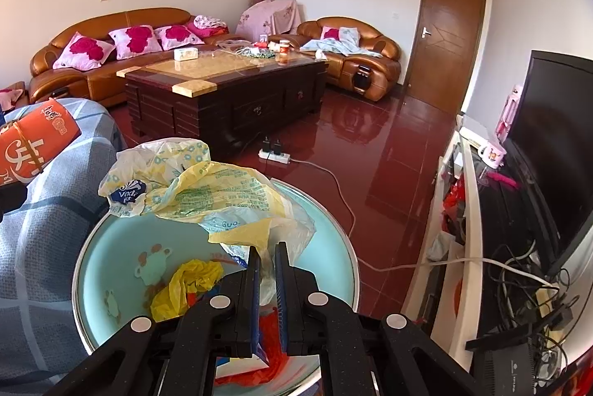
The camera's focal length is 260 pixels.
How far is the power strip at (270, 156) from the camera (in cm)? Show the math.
Physical size: about 17.3 cm
Opposite edges: (258, 154), (290, 159)
Size in pixels = sqrt((290 - 258)^2 + (159 - 154)^2) = 32 px
Depth = focal length * physical size / size in pixels = 260 * 17.3 / 32 = 140.6 cm
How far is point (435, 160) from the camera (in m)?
1.64
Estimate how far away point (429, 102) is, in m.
2.90
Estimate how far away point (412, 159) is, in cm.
159.9
